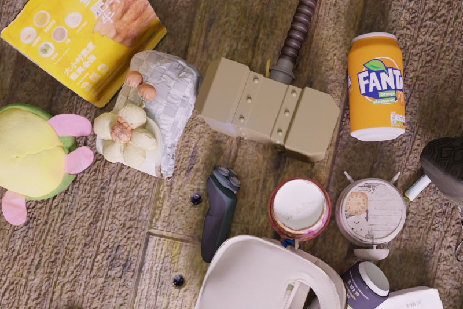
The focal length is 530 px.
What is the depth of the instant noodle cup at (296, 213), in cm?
74.8
